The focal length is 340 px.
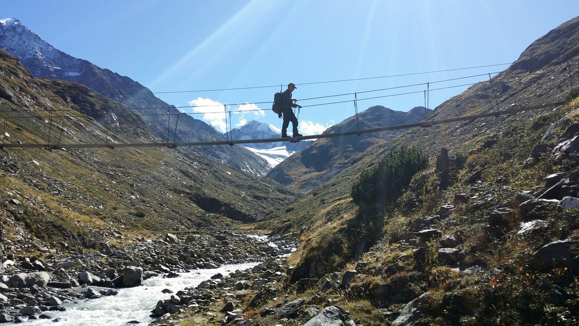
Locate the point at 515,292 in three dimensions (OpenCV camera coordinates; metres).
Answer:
(3.71, 2.12, 5.61)

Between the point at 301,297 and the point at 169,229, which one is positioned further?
the point at 169,229

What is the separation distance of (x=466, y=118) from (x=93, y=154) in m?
64.4

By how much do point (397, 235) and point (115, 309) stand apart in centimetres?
1125

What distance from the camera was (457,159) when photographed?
17714mm

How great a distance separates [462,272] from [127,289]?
15.4 metres

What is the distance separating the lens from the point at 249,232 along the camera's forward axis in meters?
53.0

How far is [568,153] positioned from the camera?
35.0ft

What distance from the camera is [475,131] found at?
26478 millimetres

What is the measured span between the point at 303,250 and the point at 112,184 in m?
45.0

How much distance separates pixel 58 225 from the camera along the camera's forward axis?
944 inches

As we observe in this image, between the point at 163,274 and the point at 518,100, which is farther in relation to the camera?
the point at 518,100

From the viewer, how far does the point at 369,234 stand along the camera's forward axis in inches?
535

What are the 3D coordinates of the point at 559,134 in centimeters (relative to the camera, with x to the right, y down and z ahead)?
(982, -102, 1245)

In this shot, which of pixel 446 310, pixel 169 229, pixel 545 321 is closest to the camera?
pixel 545 321

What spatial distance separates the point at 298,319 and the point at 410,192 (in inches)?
451

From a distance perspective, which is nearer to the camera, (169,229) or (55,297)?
(55,297)

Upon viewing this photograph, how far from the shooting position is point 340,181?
2758 inches

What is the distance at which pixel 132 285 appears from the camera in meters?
17.1

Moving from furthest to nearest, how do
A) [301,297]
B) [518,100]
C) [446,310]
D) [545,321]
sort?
[518,100] > [301,297] > [446,310] > [545,321]

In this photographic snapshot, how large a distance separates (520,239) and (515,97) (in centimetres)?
3015

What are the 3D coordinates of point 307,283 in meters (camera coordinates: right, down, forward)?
(0.59, 3.88, 10.99)

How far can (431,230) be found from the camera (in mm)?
9418
